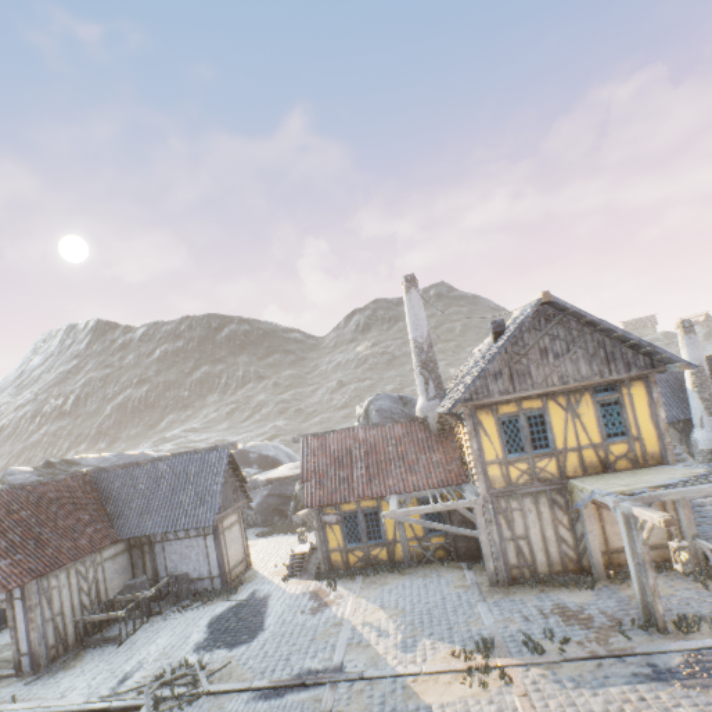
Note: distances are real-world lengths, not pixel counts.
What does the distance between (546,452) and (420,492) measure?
5135mm

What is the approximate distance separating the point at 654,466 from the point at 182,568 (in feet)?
59.1

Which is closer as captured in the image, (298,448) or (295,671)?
(295,671)

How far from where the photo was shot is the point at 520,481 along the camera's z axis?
1445 cm

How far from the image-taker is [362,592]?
15341mm

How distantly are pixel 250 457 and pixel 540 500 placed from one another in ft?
105

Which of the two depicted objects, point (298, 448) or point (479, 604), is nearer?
point (479, 604)

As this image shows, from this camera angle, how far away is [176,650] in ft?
42.3

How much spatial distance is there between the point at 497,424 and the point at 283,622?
961 centimetres

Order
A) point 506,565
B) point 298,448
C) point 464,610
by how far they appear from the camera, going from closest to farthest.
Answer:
point 464,610
point 506,565
point 298,448

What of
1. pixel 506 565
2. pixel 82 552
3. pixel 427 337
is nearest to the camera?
pixel 506 565

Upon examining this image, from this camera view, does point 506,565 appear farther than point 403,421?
No

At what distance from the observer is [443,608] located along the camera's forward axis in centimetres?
1312

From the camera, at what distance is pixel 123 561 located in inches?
690

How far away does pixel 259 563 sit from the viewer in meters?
20.9

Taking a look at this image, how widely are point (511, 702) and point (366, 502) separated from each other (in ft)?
31.7

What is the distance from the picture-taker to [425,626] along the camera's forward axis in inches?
479

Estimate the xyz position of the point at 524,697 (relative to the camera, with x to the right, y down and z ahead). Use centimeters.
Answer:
(340, 698, 868)

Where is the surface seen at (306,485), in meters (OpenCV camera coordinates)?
(-2.12, 5.63, 18.34)

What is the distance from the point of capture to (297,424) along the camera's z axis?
74.5 meters

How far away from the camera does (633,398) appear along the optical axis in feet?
47.5

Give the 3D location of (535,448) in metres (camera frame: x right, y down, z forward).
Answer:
(5.75, 3.09, 14.54)

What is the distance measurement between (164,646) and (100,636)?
259 cm
